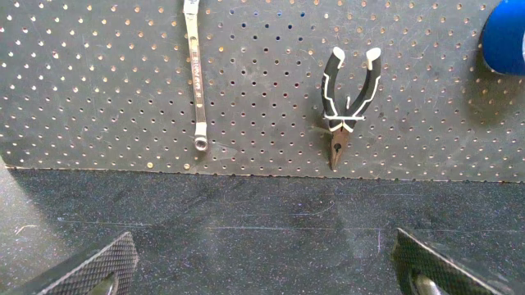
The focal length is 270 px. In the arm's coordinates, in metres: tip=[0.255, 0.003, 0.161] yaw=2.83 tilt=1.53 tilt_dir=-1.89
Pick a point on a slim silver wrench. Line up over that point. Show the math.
Slim silver wrench: pixel (195, 74)
Spot straight below the gripper: below the image
Gap right in the image ≈ -0.087 m
Gap up in the image ≈ 0.242 m
Image right, in the arm's axes = (cos(yaw), sin(yaw)) = (cos(2.83), sin(2.83)) = (-0.952, 0.307)
Image up, in the arm's axes = (-sin(yaw), cos(yaw)) = (-0.307, -0.952)
Move = gap right * image right + gap up * image up = -0.087 * (-0.952, 0.307) + 0.242 * (-0.307, -0.952) = (0.009, -0.257) m
Target = tip + move = (0.255, 0.003) + (0.009, -0.257) = (0.264, -0.254) m
Distance to move = sqrt(0.009^2 + (-0.257)^2) = 0.257 m
Already lined up (within 0.02 m)? 0.257 >= 0.02, so no
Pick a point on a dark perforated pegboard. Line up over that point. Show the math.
Dark perforated pegboard: pixel (82, 82)
Spot straight below the gripper: below the image
Gap right in the image ≈ -0.229 m
Gap up in the image ≈ 0.241 m
Image right, in the arm's axes = (cos(yaw), sin(yaw)) = (cos(2.83), sin(2.83)) = (-0.952, 0.307)
Image up, in the arm's axes = (-sin(yaw), cos(yaw)) = (-0.307, -0.952)
Move = gap right * image right + gap up * image up = -0.229 * (-0.952, 0.307) + 0.241 * (-0.307, -0.952) = (0.144, -0.300) m
Target = tip + move = (0.255, 0.003) + (0.144, -0.300) = (0.399, -0.297) m
Distance to move = sqrt(0.144^2 + (-0.300)^2) = 0.333 m
Already lined up (within 0.02 m)? 0.333 >= 0.02, so no
